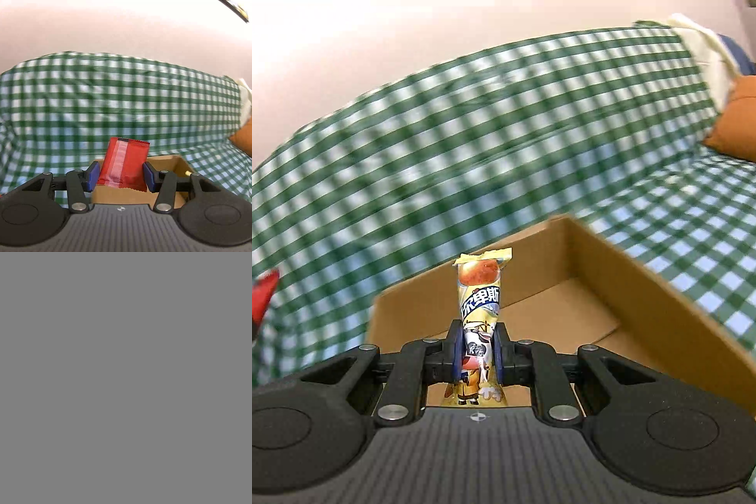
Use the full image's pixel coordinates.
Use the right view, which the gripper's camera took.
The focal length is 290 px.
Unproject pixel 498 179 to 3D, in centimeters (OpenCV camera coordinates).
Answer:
(-0.9, -14.9, 58.5)

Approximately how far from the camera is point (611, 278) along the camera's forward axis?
316mm

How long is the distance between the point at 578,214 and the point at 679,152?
1.208 feet

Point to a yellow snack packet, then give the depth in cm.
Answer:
(481, 299), 13.9 cm

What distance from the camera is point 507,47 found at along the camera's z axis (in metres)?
0.55

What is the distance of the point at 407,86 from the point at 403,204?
26.3cm

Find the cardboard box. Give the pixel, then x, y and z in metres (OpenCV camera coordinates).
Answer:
(598, 279), at (0.121, 0.034, 0.355)

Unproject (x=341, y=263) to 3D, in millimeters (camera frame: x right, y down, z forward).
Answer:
(-341, 23, 543)

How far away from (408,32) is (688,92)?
0.81 metres

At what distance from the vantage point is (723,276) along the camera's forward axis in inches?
13.84

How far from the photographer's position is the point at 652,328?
257 millimetres

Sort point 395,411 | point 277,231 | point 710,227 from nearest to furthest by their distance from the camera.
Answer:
point 395,411, point 710,227, point 277,231

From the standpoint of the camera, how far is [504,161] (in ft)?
1.91

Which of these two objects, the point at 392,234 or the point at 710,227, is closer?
the point at 710,227

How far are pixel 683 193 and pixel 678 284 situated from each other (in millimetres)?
296

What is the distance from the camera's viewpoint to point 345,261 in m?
0.54

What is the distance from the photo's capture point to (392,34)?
0.56 metres

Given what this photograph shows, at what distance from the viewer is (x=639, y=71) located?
1.999 feet

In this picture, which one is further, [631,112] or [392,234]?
[631,112]
